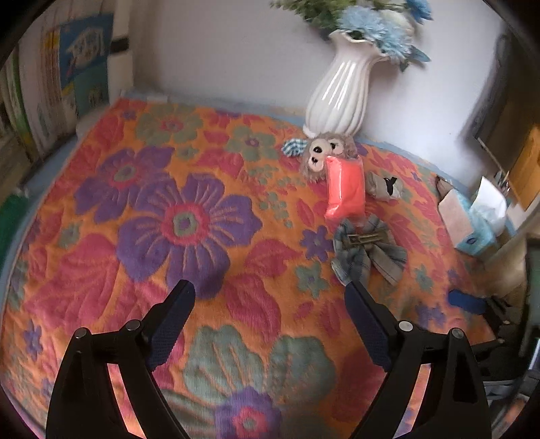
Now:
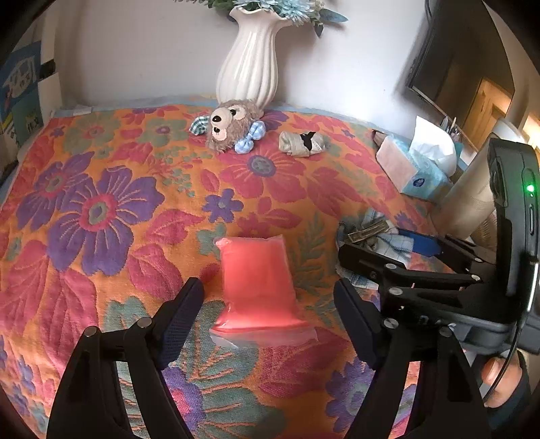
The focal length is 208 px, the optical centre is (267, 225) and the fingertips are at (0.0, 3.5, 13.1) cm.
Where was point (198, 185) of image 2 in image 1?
[294, 215]
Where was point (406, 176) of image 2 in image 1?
[463, 233]
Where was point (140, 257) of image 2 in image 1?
[239, 286]
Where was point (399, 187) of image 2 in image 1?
[454, 242]
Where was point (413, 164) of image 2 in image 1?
[471, 224]
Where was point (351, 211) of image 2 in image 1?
[417, 263]
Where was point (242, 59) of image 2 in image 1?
[338, 86]
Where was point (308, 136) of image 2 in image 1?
[391, 182]
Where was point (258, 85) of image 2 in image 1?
[350, 117]
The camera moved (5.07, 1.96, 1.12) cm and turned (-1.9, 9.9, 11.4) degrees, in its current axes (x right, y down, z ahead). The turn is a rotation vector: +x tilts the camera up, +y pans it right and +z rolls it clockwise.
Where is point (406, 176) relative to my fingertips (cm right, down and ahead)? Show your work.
In image 1: (463, 233)
Lens distortion: noticeable, but triangulation still works here
Without the rotation = (463, 233) rotated by (1.9, -9.9, -11.4) degrees = (402, 195)
Shift in y = 195 - 176 = 19 px
Pixels from centre = 195 - 225 = -30 px
Depth = (focal length * move down - pixels from centre * move ahead) / shift = (208 * 1.96 - (-30) * 1.12) / 19 = (407.68 - (-33.6)) / 19 = 441.28 / 19 = 23.2 cm
Right of the camera: about 19.0 cm
Down from the camera: about -6.7 cm
Offset = (right, down, depth) - fingertips = (19.0, -6.7, 23.2) - (0.0, 3.5, 13.1) = (19.0, -10.2, 10.1) cm
Between the fingers? no
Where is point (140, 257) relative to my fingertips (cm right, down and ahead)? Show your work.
In image 1: (239, 286)
Lens distortion: too large to triangulate
Depth: about 11.9 cm
Right of the camera: about -8.5 cm
Down from the camera: about 2.1 cm
Offset = (right, down, depth) - fingertips = (-8.5, 2.1, 11.9) - (0.0, 3.5, 13.1) = (-8.5, -1.4, -1.2) cm
Between the fingers? no
